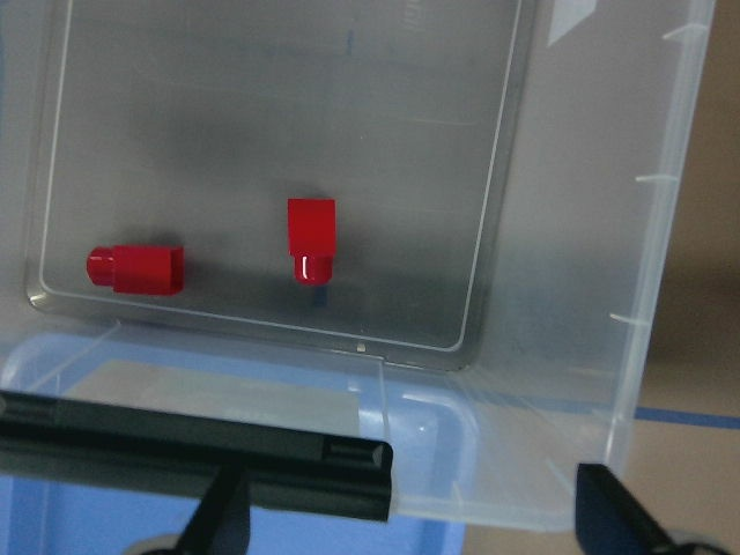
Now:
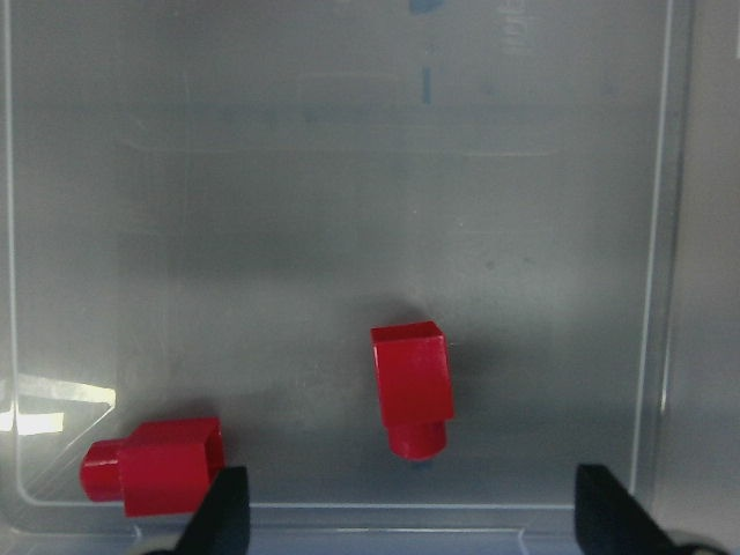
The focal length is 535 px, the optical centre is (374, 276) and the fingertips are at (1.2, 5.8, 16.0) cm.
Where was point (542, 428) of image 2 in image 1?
[403, 288]
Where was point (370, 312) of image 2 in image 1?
[292, 193]
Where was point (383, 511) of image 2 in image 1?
[287, 331]
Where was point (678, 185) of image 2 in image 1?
[513, 133]
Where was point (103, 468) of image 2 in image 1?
[102, 262]
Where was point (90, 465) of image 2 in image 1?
[94, 258]
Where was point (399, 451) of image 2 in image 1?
[299, 275]
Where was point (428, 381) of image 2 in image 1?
[322, 227]
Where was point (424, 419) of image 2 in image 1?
[317, 253]
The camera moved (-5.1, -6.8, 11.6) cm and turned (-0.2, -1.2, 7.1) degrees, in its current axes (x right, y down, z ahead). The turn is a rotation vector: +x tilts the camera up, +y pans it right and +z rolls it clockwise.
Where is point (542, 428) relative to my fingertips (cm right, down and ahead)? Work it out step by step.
In image 1: (403, 288)
Lens distortion: small
With the camera's turn undone = (403, 288) rotated by (0.2, 1.2, -7.1) degrees = (415, 282)
Disparity in y = 282 - 428 = -146 px
Pixels from centre = 282 - 276 = 6 px
Depth = (focal length * move down - pixels from centre * move ahead) / disparity = (535 * (-6.8) - 6 * 11.6) / (-146) = (-3638 - 69.6) / (-146) = -3707.6 / (-146) = 25.4 cm
Right of the camera = (x - centre x) * depth / focal length = (542 - 374) * 25.4 / 535 = 8.0 cm
Down from the camera = (y - centre y) * depth / focal length = (428 - 276) * 25.4 / 535 = 7.2 cm
From the fingertips = (right, down, depth) - fingertips = (8.0, 7.2, 25.4) - (1.2, 5.8, 16.0) = (6.8, 1.4, 9.4) cm
Between the fingers? no
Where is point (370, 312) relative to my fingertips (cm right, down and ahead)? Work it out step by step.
In image 1: (292, 193)
Lens distortion: small
With the camera's turn undone = (292, 193) rotated by (0.2, 1.2, -7.1) degrees = (294, 201)
Disparity in y = 201 - 312 = -111 px
Pixels from centre = 201 - 276 = -75 px
Depth = (focal length * move down - pixels from centre * move ahead) / disparity = (535 * (-6.8) - (-75) * 11.6) / (-111) = (-3638 - (-870)) / (-111) = -2768 / (-111) = 24.9 cm
Right of the camera = (x - centre x) * depth / focal length = (370 - 374) * 24.9 / 535 = -0.2 cm
Down from the camera = (y - centre y) * depth / focal length = (312 - 276) * 24.9 / 535 = 1.7 cm
From the fingertips = (right, down, depth) - fingertips = (-0.2, 1.7, 24.9) - (1.2, 5.8, 16.0) = (-1.4, -4.1, 8.9) cm
Between the fingers? no
